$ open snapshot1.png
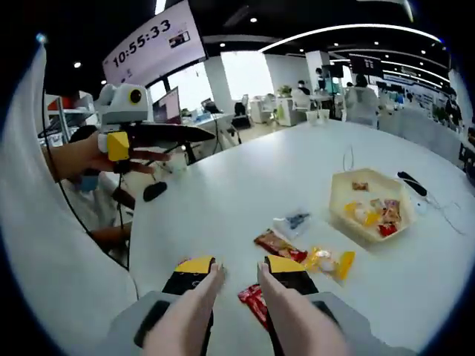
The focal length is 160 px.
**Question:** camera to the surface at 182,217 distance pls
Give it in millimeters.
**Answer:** 358 mm.

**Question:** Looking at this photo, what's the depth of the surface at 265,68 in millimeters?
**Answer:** 4438 mm.

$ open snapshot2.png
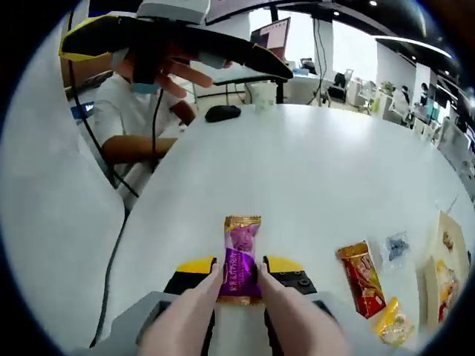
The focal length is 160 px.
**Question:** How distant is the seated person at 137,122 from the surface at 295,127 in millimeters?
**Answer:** 553 mm.

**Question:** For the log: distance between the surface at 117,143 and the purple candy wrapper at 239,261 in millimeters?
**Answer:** 415 mm.

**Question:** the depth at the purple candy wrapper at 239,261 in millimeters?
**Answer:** 118 mm.

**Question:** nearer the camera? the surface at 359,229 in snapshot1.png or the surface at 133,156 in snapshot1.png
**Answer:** The surface at 359,229 in snapshot1.png.

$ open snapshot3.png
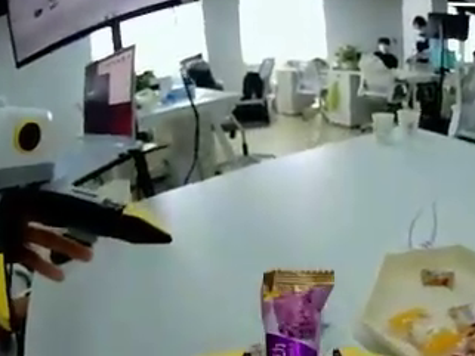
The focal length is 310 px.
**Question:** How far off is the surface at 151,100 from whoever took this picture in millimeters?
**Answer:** 2218 mm.

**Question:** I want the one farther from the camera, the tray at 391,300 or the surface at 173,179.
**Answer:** The surface at 173,179.

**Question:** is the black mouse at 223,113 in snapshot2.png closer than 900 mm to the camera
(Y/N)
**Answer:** Y.

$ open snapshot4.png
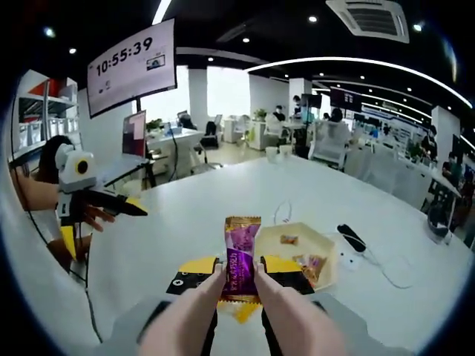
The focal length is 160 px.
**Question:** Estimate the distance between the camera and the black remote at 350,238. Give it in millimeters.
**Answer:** 341 mm.

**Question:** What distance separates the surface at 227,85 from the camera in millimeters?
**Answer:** 4604 mm.

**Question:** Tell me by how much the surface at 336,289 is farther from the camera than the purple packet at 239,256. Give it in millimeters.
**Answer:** 111 mm.

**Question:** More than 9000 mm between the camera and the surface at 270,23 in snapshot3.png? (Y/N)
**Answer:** N.

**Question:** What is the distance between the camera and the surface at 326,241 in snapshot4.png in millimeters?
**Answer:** 329 mm.

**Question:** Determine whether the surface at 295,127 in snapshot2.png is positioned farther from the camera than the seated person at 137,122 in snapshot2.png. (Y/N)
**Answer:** N.

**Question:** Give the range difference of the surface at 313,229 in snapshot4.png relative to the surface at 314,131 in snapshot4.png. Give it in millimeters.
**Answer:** -1527 mm.

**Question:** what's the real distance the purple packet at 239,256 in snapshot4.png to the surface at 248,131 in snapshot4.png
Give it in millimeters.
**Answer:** 4396 mm.

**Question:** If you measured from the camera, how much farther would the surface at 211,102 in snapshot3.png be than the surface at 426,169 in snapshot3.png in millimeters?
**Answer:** 1545 mm.

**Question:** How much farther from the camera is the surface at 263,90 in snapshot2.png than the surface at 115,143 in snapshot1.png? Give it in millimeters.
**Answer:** 265 mm.

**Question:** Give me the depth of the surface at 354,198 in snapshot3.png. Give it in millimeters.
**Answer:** 570 mm.

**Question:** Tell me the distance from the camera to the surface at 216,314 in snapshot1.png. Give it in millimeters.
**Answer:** 157 mm.

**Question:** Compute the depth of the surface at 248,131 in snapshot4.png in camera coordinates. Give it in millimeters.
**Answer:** 4226 mm.

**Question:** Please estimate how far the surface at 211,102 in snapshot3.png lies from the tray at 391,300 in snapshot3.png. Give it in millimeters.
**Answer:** 2040 mm.

